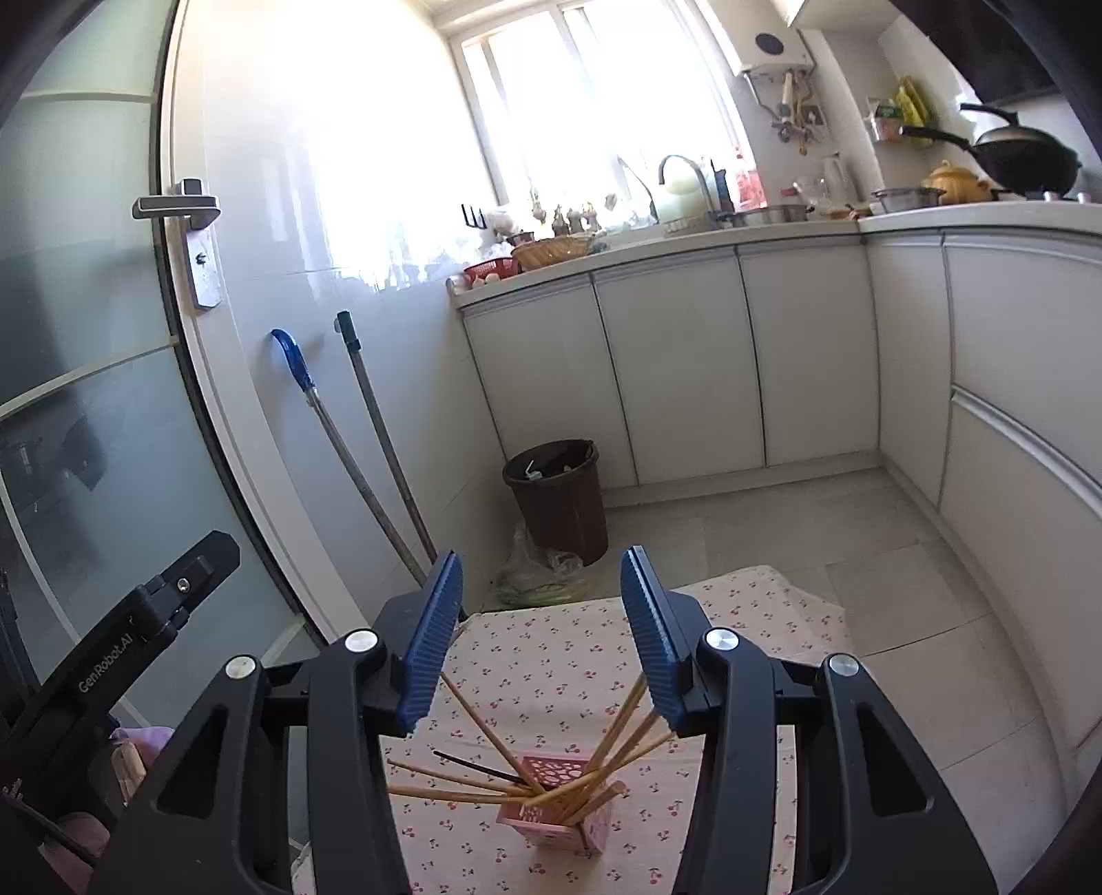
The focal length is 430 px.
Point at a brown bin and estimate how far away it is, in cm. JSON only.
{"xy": [560, 504], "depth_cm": 104.7}
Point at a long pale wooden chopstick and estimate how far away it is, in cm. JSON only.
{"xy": [525, 775], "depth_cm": 28.2}
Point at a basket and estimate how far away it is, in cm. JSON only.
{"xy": [541, 253], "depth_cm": 116.2}
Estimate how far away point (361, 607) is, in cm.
67.1
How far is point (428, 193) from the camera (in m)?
1.08
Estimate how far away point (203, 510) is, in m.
0.34
